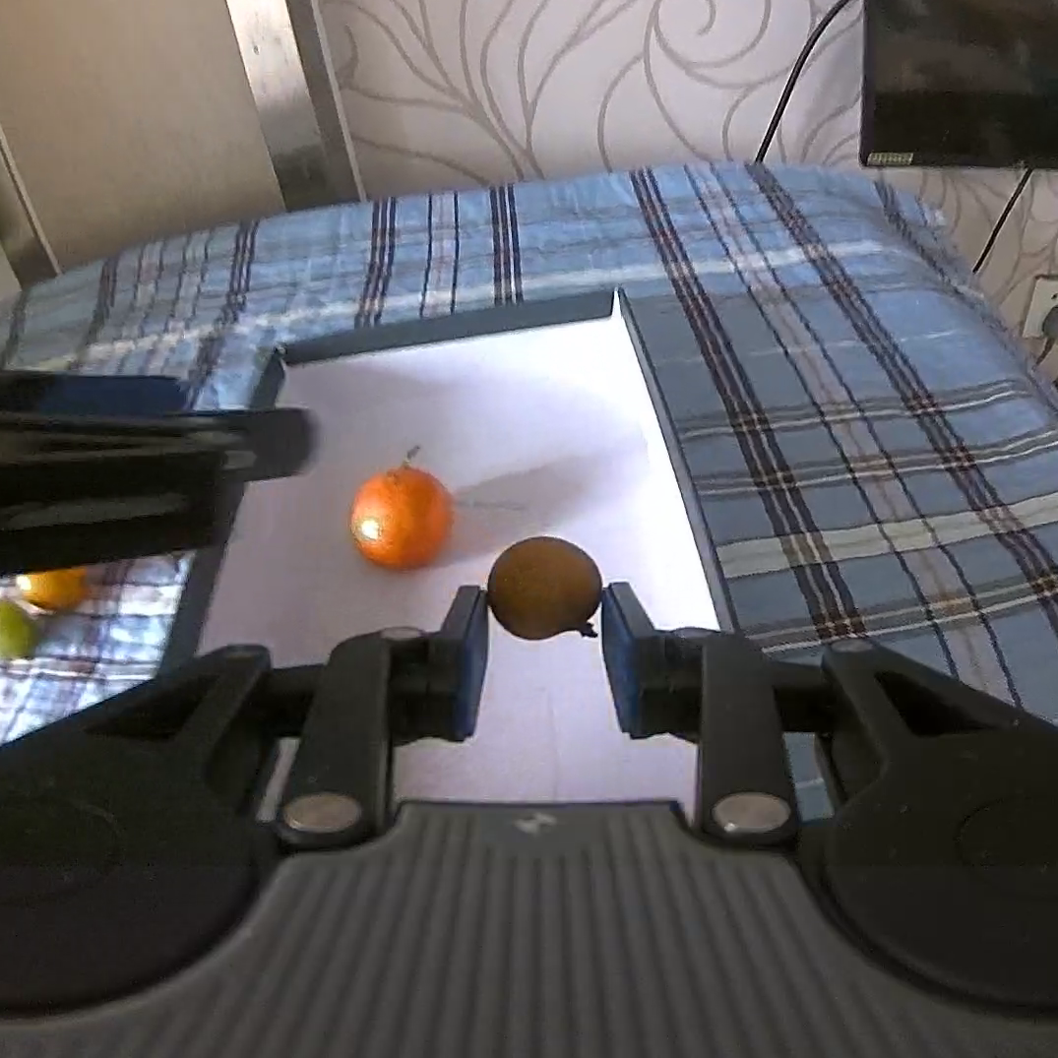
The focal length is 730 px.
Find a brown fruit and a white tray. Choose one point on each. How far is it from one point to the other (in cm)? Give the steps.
Brown fruit: pixel (543, 588), depth ≈ 14.2 cm
White tray: pixel (528, 380), depth ≈ 35.0 cm
Offset in the image plane ≈ 5.4 cm
Depth offset = 35.0 - 14.2 = 20.8 cm
Distance = √(offset in the image plane² + depth offset²) = √(5.4² + 20.8²) = 21.5 cm
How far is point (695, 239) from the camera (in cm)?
45.0
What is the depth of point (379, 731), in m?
0.070
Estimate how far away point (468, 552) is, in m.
0.277
